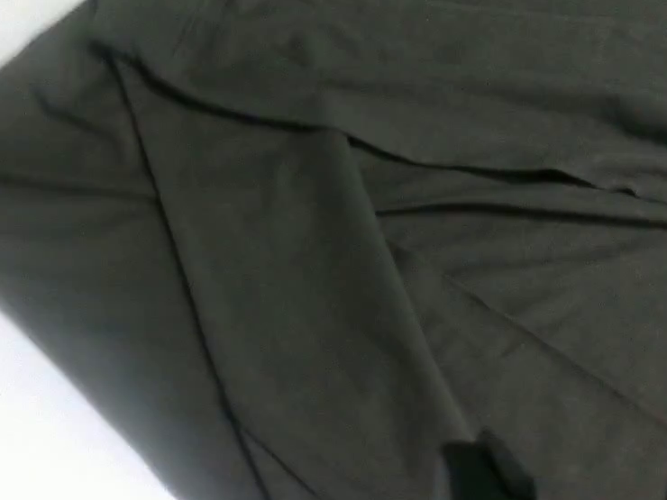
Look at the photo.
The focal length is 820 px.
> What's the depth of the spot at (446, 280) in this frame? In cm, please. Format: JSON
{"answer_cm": 44.7}
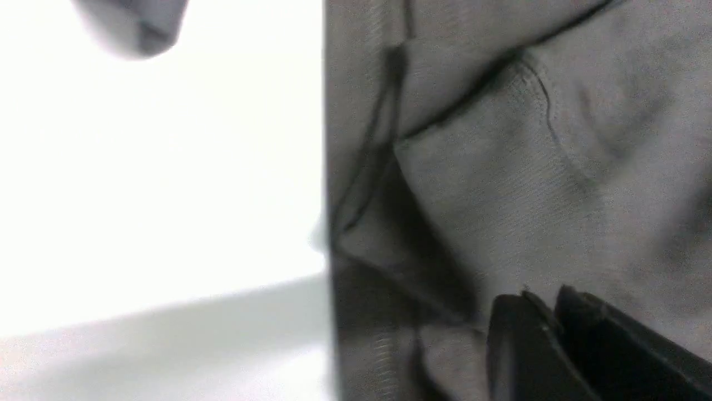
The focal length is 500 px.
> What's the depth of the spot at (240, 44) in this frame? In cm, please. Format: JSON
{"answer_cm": 17.4}
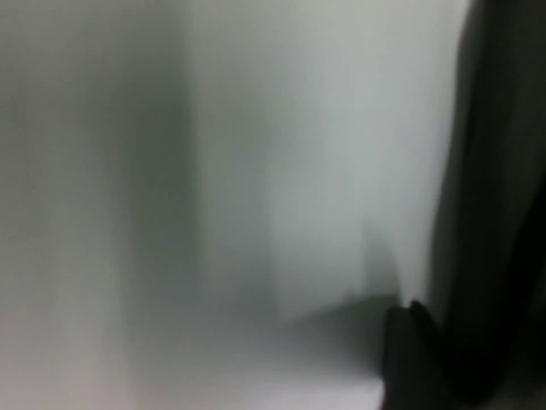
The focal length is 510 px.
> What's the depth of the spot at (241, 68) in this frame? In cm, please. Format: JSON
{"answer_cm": 11.0}
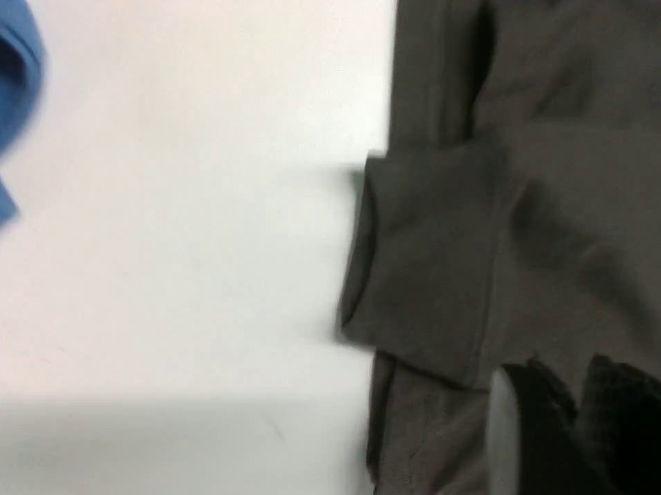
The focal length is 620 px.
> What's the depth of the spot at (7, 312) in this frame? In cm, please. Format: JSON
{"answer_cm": 24.8}
